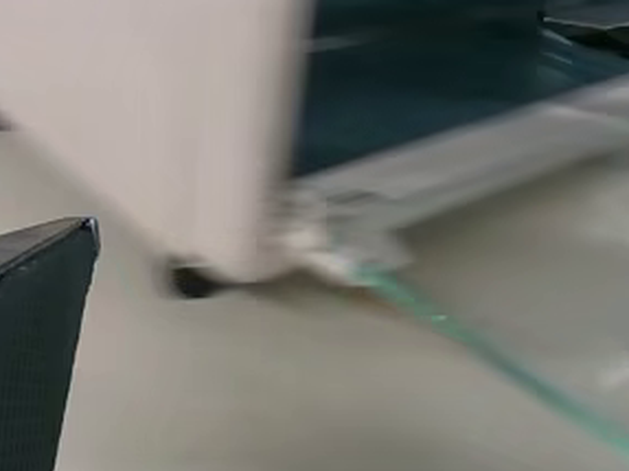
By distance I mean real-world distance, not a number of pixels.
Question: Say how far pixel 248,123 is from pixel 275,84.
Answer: 0.5 inches

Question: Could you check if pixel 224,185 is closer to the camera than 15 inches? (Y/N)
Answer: Y

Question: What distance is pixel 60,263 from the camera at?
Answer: 3.6 inches

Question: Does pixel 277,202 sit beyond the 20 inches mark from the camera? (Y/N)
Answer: N

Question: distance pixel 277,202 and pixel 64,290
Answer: 4.8 inches

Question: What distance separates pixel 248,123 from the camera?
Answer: 7.8 inches

